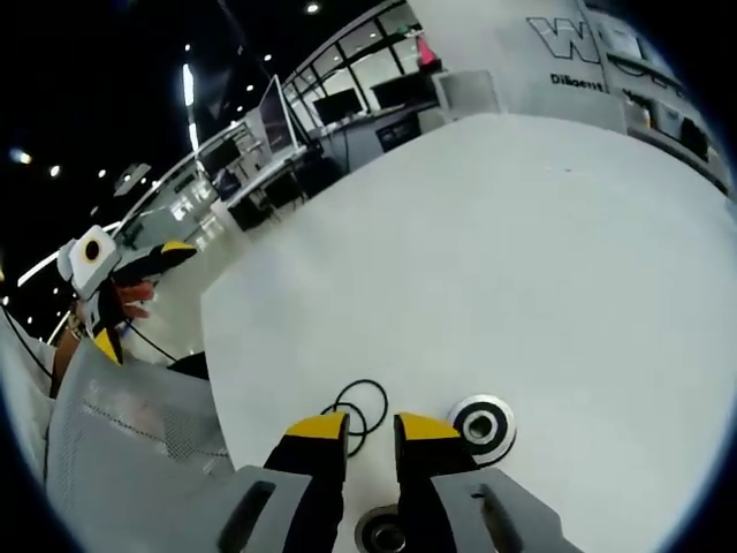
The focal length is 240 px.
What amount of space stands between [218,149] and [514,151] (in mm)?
3588

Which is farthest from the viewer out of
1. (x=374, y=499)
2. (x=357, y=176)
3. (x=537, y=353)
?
(x=357, y=176)

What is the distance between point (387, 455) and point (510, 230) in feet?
0.800

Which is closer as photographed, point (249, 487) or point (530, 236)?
point (249, 487)

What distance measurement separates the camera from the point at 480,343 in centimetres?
16.3

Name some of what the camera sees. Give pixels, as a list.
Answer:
- rings [358, 421]

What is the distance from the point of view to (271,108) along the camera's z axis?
1.738 feet

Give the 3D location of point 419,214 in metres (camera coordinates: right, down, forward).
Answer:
(0.065, -0.107, 0.312)

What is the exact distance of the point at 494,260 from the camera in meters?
0.210

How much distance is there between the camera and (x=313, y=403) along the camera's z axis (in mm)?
181

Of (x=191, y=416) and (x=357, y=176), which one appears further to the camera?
(x=357, y=176)

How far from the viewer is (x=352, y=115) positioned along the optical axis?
2.123 meters

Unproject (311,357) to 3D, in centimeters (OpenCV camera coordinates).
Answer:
(-5.5, 5.8, 21.5)

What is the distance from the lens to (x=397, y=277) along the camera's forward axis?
0.803 ft

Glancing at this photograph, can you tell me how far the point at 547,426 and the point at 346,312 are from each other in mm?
200

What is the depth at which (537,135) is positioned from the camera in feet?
1.360

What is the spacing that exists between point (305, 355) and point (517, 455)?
0.636 ft

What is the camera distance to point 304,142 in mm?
592
